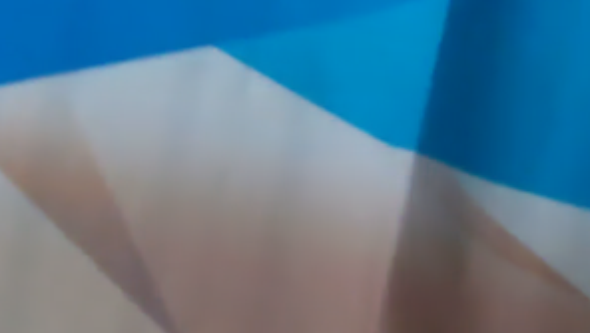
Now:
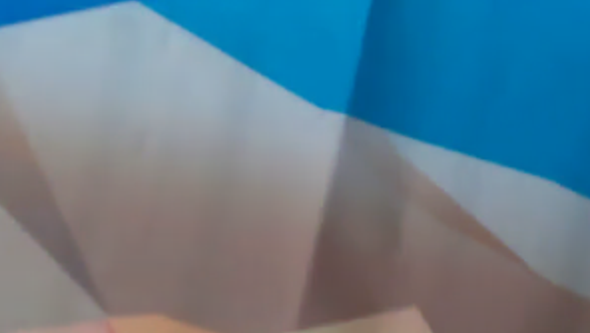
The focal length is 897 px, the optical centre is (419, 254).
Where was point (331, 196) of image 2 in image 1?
[401, 234]
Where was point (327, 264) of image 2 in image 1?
[398, 301]
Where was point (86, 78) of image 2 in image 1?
[159, 122]
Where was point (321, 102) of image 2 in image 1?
[392, 141]
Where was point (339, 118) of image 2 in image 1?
[409, 156]
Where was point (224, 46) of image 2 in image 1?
[293, 90]
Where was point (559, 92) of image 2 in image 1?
out of view
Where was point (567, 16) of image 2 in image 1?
out of view
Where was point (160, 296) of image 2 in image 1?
out of view
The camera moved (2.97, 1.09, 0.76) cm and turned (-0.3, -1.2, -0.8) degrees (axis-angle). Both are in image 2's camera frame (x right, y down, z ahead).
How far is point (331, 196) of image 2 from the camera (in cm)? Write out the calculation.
Match in image 1: (401, 234)
Lens distortion: small
Corrected for the turn = (401, 234) rotated by (0.3, 1.2, 0.8) degrees = (420, 229)
Parallax in x = 420 - 331 = 89 px
Pixels from centre = 420 - 419 = 1 px
Depth = (focal length * move right - pixels from centre * move ahead) / parallax = (897 * 2.97 - 1 * 0.76) / 89 = (2664.09 - 0.76) / 89 = 2663.33 / 89 = 29.9 cm
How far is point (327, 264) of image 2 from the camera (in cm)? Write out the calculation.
Match in image 1: (398, 301)
Lens distortion: small
Corrected for the turn = (398, 301) rotated by (0.3, 1.2, 0.8) degrees = (416, 296)
Parallax in x = 416 - 327 = 89 px
Pixels from centre = 416 - 419 = -3 px
Depth = (focal length * move right - pixels from centre * move ahead) / parallax = (897 * 2.97 - (-3) * 0.76) / 89 = (2664.09 - (-2.28)) / 89 = 2666.37 / 89 = 30.0 cm
